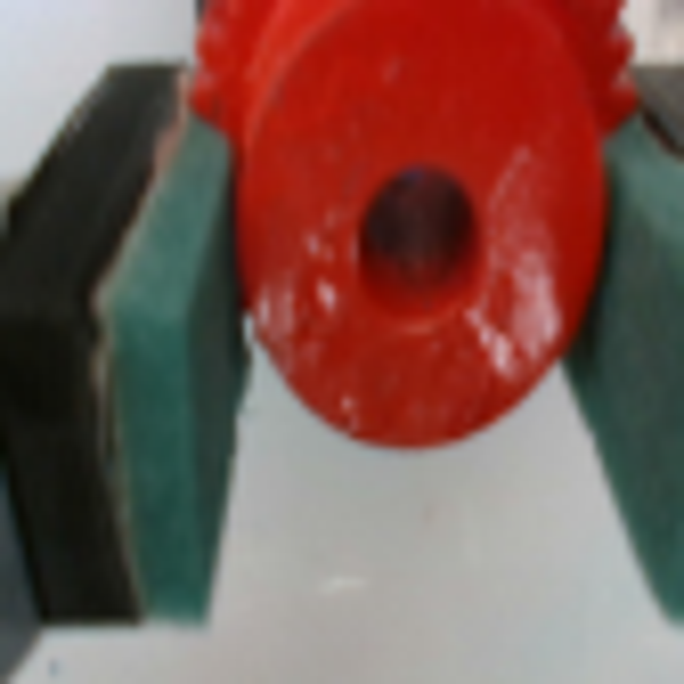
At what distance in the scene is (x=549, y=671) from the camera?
45.6 centimetres

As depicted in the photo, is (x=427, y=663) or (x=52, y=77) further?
(x=427, y=663)

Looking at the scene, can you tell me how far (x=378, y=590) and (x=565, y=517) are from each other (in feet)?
0.46

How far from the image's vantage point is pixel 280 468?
366 millimetres

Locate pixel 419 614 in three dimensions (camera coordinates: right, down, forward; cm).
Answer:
(5.4, 19.7, 42.4)

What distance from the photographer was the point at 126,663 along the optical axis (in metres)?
0.42

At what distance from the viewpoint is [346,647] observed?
0.43 meters

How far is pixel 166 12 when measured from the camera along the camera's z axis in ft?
1.01

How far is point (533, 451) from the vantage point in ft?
1.25

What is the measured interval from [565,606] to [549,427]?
0.546 ft

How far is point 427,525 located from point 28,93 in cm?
36.3

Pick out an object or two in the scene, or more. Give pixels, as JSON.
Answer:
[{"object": "red gear", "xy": [403, 240]}]

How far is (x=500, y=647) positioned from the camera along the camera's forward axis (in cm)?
44.3

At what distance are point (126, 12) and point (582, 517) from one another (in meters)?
0.43

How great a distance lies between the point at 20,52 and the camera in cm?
31.4

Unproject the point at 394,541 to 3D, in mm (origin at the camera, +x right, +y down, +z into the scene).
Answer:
(33, 132, 397)
